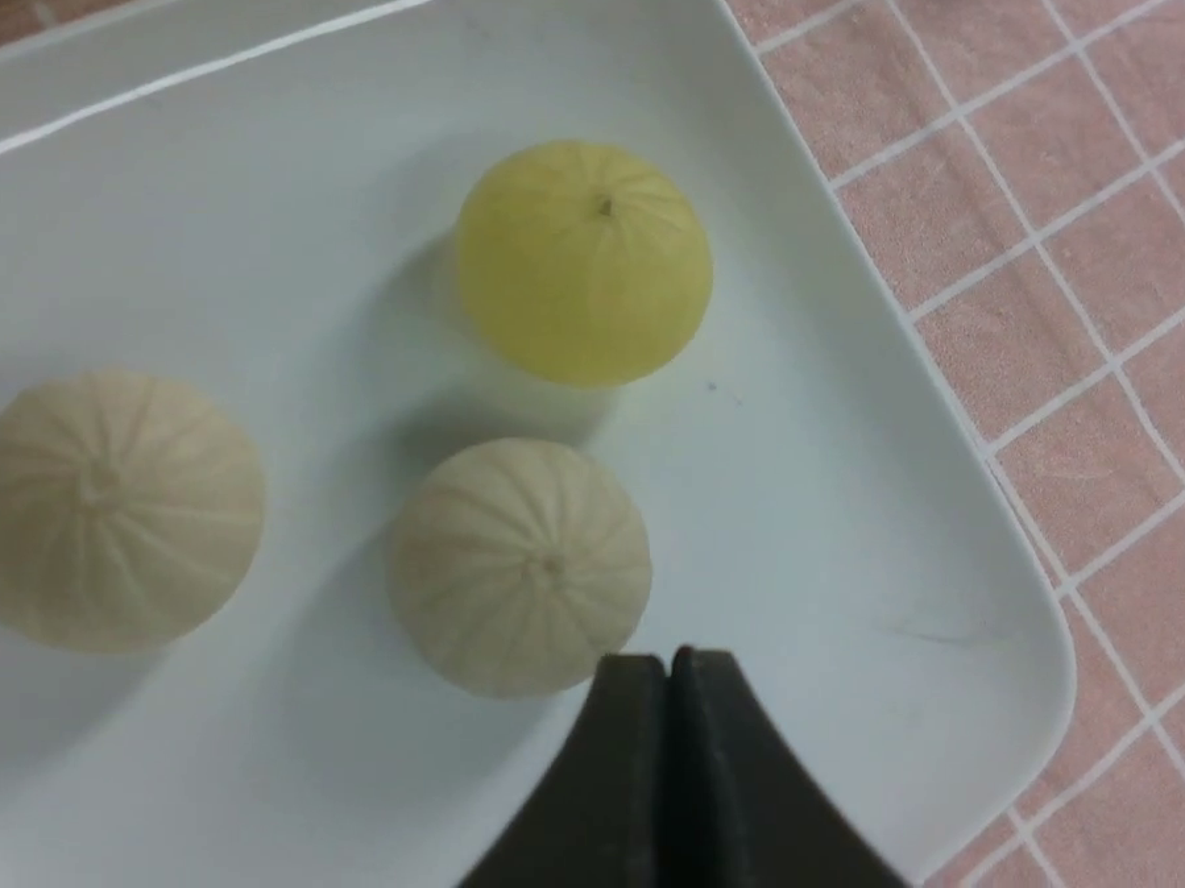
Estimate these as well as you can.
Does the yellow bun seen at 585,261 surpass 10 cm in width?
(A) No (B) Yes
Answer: A
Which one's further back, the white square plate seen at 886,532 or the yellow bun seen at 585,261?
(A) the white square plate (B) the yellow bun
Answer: A
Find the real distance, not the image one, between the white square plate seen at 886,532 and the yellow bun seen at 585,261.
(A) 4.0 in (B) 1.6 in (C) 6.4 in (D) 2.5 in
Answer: A
